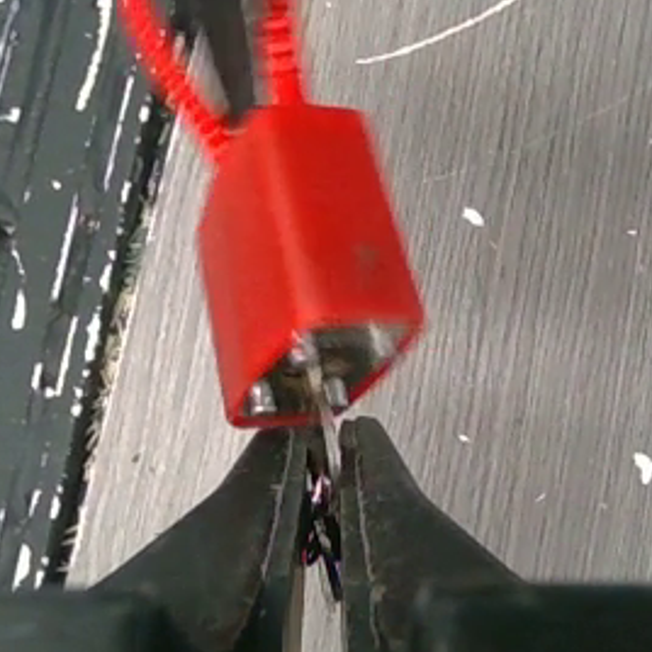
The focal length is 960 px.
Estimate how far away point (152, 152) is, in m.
0.359
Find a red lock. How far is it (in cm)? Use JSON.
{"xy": [310, 283], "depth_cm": 10.7}
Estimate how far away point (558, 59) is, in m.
0.352
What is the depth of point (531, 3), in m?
0.355
